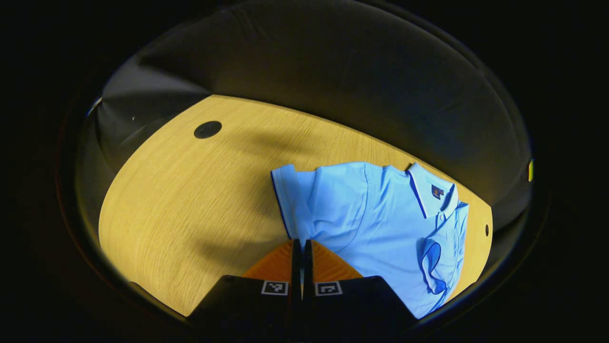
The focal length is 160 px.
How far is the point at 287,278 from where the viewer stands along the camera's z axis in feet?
0.240

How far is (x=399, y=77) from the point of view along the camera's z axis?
0.450 feet

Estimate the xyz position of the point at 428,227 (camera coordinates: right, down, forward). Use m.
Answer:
(0.209, 0.102, 0.175)

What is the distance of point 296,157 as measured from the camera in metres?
0.232

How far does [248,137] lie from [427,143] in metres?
0.342

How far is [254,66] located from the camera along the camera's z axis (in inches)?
7.77

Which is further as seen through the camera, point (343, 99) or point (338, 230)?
point (343, 99)

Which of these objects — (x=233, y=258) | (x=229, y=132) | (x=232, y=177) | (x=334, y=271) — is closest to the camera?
(x=334, y=271)

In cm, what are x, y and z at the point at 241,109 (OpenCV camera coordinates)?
(-13.3, -15.5, 28.0)

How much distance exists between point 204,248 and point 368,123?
0.341 m

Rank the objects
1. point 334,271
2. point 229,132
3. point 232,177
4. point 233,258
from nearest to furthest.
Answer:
point 334,271, point 233,258, point 232,177, point 229,132

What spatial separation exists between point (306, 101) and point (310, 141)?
0.301 feet

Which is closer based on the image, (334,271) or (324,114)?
(334,271)

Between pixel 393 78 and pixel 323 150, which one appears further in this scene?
pixel 323 150

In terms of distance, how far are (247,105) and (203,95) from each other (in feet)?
0.524

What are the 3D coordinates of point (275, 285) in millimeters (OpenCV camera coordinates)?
(-15, 68, 60)

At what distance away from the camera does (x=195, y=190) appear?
17.4 centimetres

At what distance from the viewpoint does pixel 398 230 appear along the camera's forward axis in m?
0.174

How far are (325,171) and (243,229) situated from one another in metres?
0.137

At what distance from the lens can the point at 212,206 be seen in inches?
6.60

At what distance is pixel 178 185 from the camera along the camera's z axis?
172 mm

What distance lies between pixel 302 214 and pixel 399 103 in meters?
0.233

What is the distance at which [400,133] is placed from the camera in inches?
9.36
